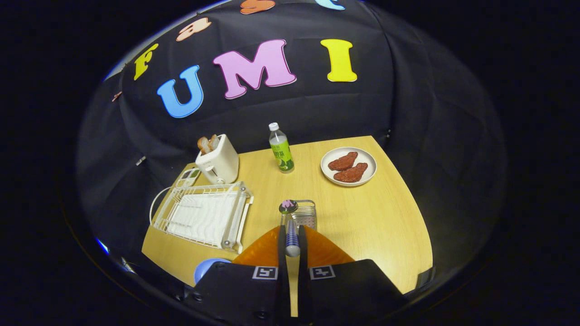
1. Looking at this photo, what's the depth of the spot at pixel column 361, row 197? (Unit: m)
0.400 metres
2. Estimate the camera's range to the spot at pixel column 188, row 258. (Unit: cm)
30.3 centimetres
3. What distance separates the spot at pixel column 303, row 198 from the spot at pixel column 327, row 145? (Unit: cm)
32.8 centimetres
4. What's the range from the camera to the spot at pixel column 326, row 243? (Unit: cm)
10.1 centimetres
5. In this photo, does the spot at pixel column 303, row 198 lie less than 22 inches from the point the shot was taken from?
yes
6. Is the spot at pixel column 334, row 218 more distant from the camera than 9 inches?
yes
